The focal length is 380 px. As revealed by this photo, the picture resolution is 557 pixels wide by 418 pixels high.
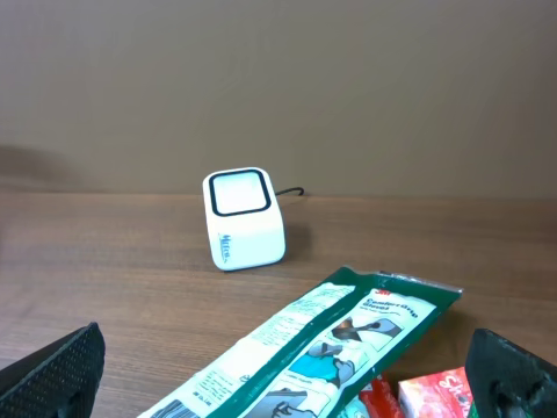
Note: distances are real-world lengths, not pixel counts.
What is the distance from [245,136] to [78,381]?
563mm

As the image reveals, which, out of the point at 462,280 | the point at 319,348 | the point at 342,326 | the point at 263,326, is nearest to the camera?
the point at 319,348

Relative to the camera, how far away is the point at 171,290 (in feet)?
1.418

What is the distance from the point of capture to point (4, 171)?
756 millimetres

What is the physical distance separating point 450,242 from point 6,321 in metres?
0.525

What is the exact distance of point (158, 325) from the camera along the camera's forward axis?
38.1 cm

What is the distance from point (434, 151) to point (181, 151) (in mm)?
419

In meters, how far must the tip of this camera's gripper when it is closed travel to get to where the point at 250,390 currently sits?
0.196

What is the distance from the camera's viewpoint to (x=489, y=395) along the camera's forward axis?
84mm

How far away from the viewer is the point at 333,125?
58.8cm

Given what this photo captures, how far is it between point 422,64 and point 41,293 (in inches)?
22.66

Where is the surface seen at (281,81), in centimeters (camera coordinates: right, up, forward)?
(0.5, 19.4, 57.3)

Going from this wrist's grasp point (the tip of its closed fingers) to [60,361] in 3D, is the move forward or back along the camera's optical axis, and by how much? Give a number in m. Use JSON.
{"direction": "back", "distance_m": 0.017}

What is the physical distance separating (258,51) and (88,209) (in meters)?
0.394

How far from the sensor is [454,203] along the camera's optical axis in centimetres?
58.0

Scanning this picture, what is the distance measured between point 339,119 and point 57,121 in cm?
50.5

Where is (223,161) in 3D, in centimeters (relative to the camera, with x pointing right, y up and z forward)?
(-9.5, 8.1, 65.4)

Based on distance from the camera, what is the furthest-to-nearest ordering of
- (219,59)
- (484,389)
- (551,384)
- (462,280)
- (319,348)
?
1. (219,59)
2. (462,280)
3. (319,348)
4. (484,389)
5. (551,384)

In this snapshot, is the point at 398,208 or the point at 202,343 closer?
the point at 202,343

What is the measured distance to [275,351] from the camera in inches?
11.95

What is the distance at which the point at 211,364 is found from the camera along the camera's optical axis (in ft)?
1.019

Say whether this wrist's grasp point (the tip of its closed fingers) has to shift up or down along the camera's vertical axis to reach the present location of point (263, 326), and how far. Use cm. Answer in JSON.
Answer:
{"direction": "down", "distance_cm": 7.4}

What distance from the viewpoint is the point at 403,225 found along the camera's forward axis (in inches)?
20.75

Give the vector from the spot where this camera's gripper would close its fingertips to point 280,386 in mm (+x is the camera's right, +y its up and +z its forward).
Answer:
(0, -89, 167)

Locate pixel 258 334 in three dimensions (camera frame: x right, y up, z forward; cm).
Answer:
(-1.8, -11.2, 33.7)

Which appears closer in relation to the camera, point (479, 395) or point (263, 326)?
point (479, 395)

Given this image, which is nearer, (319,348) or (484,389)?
(484,389)
